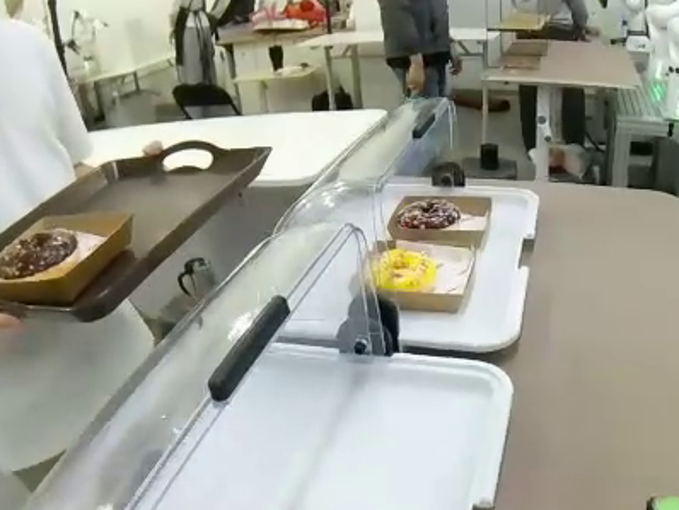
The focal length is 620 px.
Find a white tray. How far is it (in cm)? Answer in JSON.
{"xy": [381, 500], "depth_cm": 50.0}
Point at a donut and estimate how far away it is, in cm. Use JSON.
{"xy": [434, 212], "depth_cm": 89.0}
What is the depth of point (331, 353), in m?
0.64
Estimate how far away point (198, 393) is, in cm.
34.3
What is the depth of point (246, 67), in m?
4.04
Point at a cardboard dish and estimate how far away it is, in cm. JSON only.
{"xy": [468, 232], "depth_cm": 84.6}
